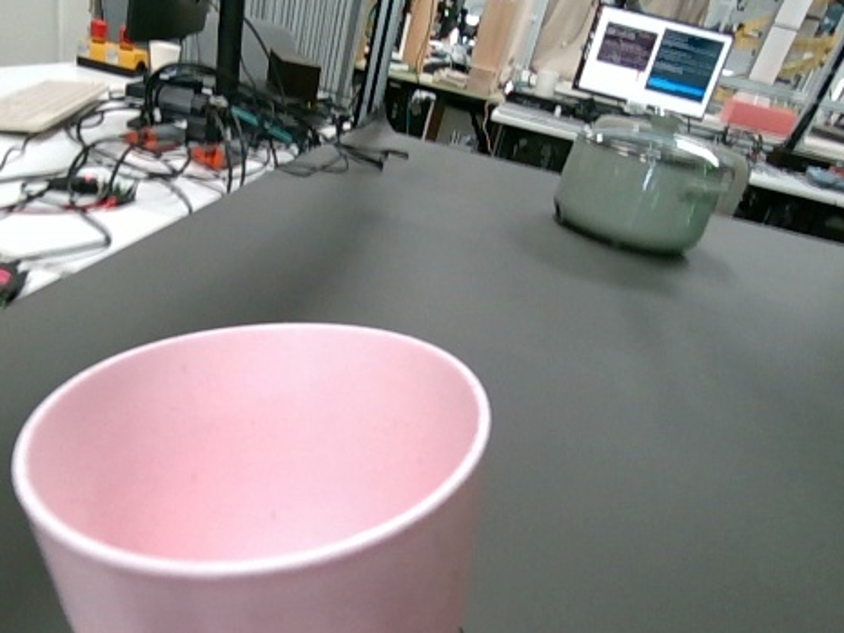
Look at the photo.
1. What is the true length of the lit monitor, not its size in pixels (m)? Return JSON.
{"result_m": 0.51}
